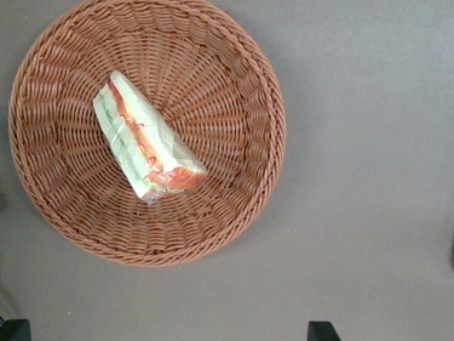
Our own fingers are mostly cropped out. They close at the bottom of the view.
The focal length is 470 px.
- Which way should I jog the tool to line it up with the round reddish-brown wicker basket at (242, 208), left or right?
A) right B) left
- A
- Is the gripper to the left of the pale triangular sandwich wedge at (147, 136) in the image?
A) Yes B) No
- B
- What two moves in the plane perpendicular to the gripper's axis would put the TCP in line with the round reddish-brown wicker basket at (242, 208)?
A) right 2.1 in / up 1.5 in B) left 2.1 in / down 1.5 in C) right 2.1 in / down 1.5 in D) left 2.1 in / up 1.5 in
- C
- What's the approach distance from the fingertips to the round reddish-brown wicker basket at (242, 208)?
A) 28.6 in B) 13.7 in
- B
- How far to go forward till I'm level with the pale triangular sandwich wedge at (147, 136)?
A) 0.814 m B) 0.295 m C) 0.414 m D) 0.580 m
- B
